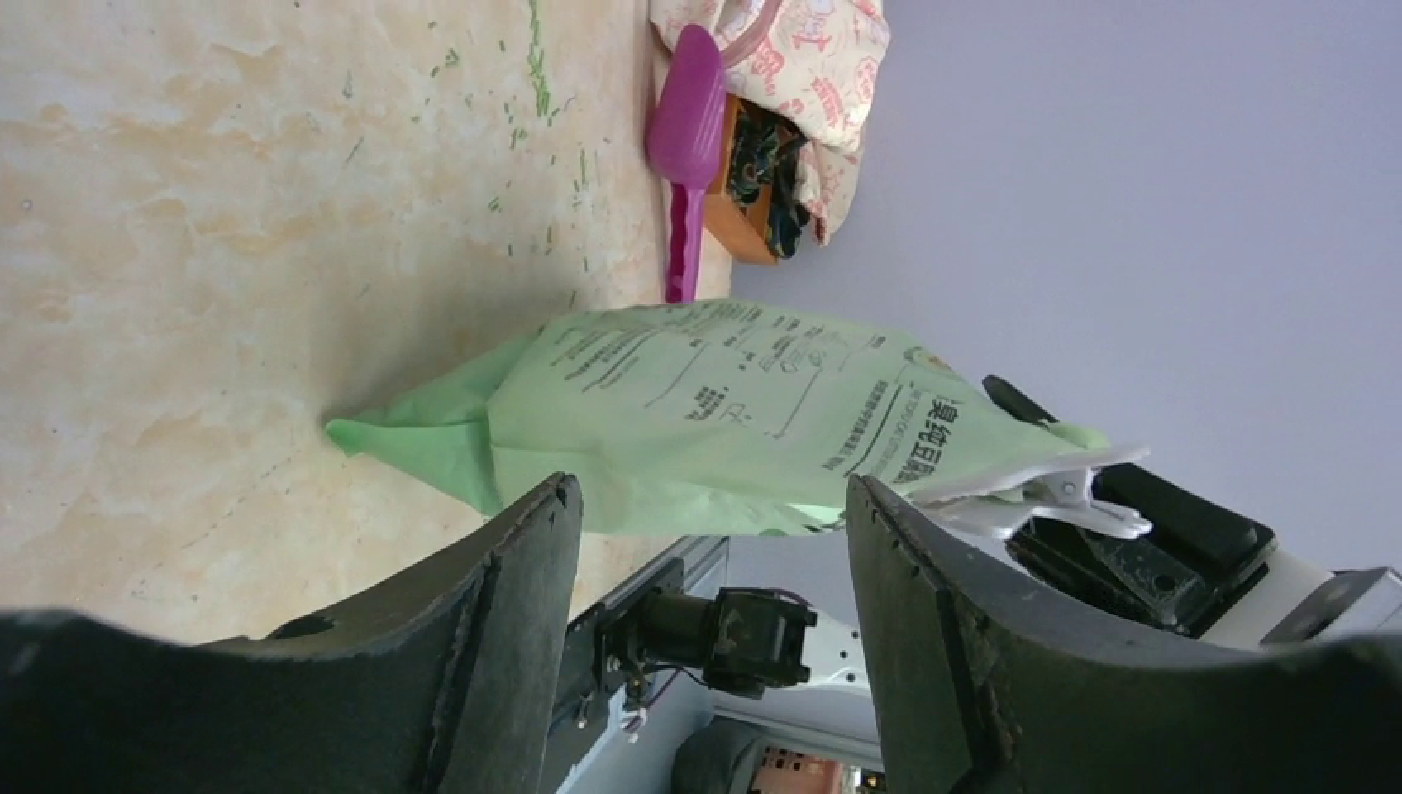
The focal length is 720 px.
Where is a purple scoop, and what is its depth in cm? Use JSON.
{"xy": [688, 116], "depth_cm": 54.6}
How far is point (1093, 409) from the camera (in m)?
0.826
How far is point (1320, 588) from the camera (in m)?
0.277
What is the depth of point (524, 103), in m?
0.405
